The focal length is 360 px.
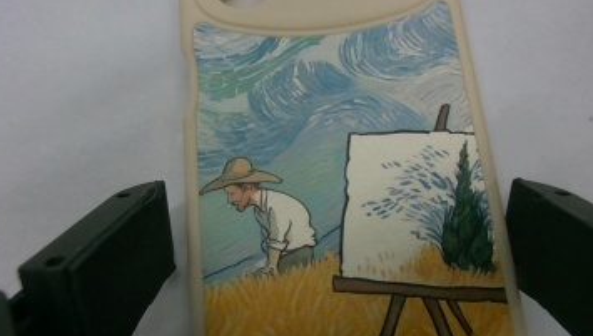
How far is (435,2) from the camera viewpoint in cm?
10.6

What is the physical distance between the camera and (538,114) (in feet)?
0.35

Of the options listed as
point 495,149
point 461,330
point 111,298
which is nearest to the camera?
point 111,298

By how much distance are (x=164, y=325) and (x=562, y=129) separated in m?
0.13

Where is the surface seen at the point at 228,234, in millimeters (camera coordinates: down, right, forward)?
(17, -17, 93)

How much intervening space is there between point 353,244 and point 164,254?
0.146ft

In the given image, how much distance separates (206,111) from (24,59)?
0.07 metres

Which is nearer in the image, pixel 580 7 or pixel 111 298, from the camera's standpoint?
pixel 111 298

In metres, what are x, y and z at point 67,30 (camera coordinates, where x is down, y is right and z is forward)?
(-0.044, -0.074, 0.118)

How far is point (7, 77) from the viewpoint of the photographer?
4.53 inches

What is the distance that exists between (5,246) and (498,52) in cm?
15.7

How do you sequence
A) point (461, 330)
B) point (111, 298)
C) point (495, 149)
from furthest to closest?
point (495, 149) > point (461, 330) > point (111, 298)

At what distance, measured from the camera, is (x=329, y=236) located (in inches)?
3.59

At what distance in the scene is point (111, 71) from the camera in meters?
0.12

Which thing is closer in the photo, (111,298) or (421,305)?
(111,298)

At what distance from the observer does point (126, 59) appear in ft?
0.38

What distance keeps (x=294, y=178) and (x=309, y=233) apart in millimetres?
15

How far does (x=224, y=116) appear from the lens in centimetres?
10.0

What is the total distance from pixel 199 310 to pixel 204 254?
0.01 metres

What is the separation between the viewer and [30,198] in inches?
4.19

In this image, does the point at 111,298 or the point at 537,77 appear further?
the point at 537,77

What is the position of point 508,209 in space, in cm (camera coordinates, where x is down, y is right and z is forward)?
(1.0, 5.0, 8.3)

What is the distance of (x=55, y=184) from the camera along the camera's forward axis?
107mm
